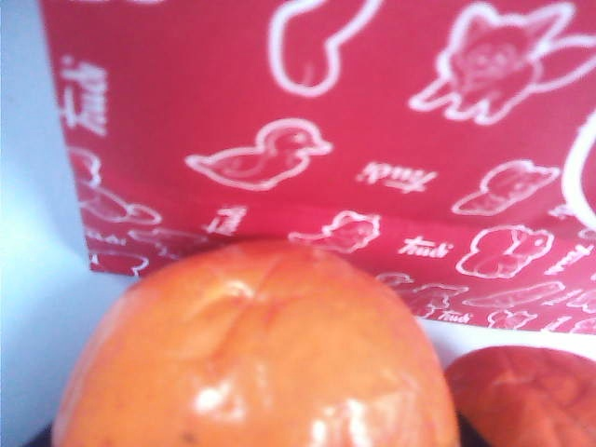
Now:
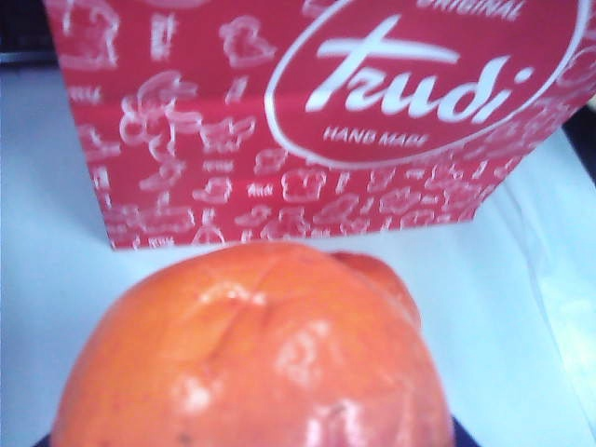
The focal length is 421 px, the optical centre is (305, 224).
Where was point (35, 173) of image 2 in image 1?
out of view
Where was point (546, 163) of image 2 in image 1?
out of view
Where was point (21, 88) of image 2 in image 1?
out of view
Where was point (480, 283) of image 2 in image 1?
out of view
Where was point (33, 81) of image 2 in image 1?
out of view
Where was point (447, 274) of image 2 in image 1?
out of view
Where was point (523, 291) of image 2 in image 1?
out of view
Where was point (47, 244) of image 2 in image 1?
out of view
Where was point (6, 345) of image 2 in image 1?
out of view
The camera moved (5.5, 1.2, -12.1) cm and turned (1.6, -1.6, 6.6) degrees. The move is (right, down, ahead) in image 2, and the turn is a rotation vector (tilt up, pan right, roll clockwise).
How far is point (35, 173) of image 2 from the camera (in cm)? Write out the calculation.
Same point in image 1: out of view, so can't triangulate
Estimated depth: about 23.7 cm
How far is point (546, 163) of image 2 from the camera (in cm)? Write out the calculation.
Same point in image 1: out of view, so can't triangulate
Estimated depth: about 37.4 cm
